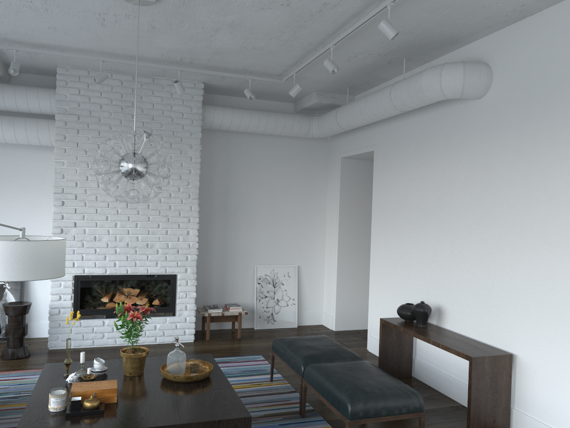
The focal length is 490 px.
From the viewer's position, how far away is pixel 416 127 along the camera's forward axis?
17.1 feet

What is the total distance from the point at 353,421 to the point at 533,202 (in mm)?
2085

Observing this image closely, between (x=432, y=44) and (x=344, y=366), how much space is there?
2.95 metres

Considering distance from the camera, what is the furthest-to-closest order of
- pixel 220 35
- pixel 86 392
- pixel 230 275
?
pixel 230 275 → pixel 220 35 → pixel 86 392

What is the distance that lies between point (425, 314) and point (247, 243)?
3.03m

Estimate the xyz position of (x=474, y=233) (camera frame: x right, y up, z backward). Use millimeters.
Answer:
(1657, -173, -4315)

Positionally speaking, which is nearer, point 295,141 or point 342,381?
point 342,381

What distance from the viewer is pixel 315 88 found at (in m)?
6.26

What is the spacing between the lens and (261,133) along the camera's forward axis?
6.63 meters

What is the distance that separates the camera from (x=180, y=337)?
6.07 metres

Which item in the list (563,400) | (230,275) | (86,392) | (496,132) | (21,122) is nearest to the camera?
(86,392)

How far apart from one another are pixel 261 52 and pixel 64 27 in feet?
5.92

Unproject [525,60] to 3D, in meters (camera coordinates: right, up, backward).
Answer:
(1.87, 1.19, -3.83)

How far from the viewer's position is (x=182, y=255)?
6.08 m

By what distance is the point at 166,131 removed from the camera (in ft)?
19.6

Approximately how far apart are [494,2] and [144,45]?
3135 mm

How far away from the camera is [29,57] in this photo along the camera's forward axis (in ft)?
17.5

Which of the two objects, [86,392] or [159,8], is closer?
[86,392]

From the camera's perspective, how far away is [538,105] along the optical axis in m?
3.70

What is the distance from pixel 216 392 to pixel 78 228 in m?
3.18

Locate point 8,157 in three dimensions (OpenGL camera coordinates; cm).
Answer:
(-333, 68, -596)

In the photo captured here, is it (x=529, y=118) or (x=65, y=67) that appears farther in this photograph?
(x=65, y=67)

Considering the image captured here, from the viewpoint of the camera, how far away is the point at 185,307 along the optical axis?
19.9ft
